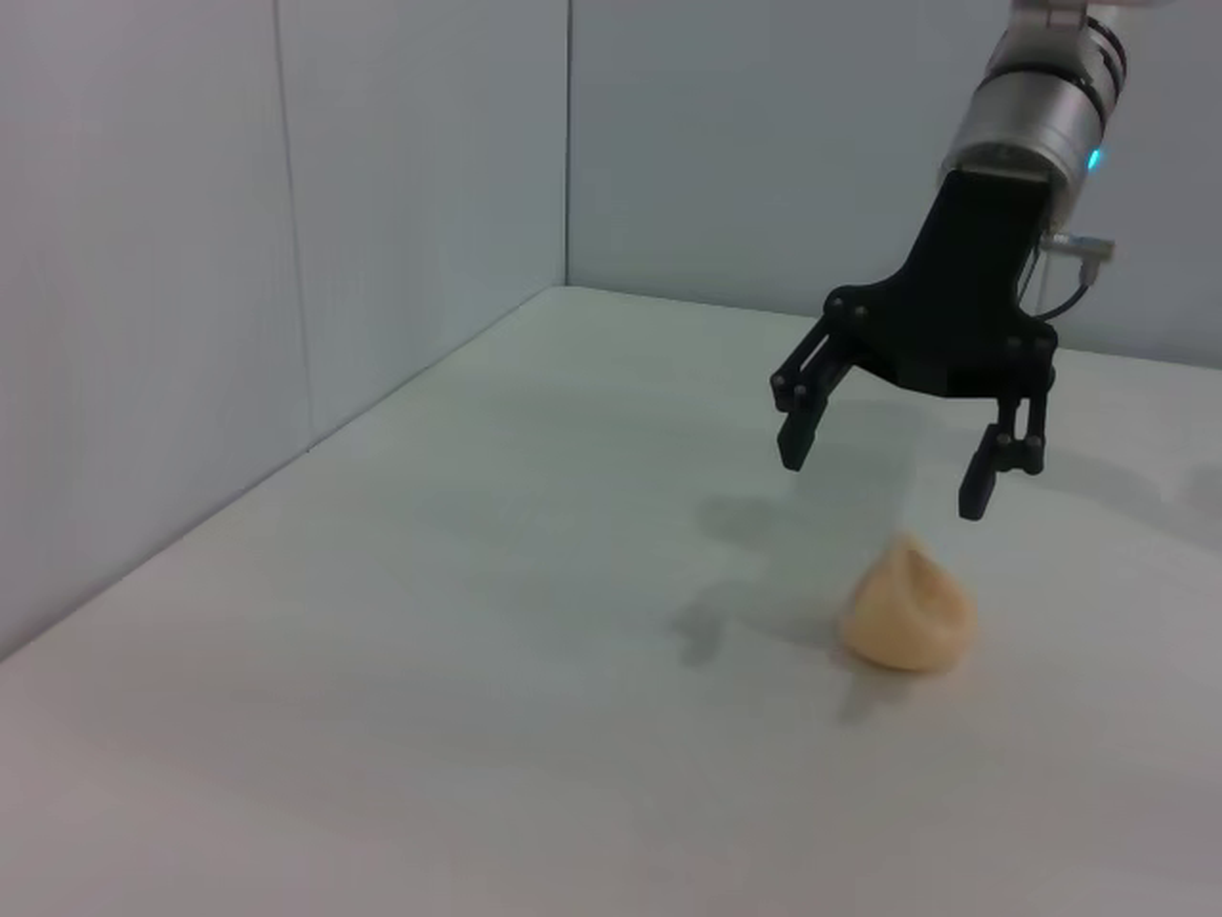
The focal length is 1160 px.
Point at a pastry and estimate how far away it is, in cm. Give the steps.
Position in the image: (907, 608)
Edge pixels: (862, 579), (960, 659)
Size in the image = √((960 − 862)² + (659 − 579)²) = 127 px
True size ≈ 5.2 cm
Distance from the camera = focal length × true size / size in the image = 1160 × 5.2 / 127 = 47.5 cm
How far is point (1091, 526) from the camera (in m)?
0.645
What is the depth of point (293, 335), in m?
0.630
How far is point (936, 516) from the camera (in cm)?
64.4
